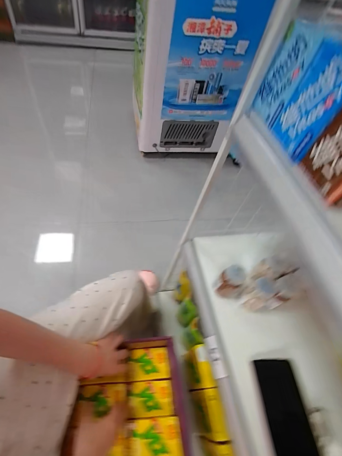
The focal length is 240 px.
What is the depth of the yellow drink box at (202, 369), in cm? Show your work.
Opposite edges: (194, 345), (206, 388)
Actual size ~ 12.1 cm
Size in pixels = sqrt((206 - 194)**2 + (388 - 345)**2) = 45 px
Distance = focal length * actual size / size in pixels = 240 * 12.1 / 45 = 64.5 cm
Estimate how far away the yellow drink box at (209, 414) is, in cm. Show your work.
Opposite edges: (203, 388), (216, 442)
Actual size ~ 13.7 cm
Size in pixels = sqrt((216 - 203)**2 + (442 - 388)**2) = 56 px
Distance = focal length * actual size / size in pixels = 240 * 13.7 / 56 = 58.7 cm
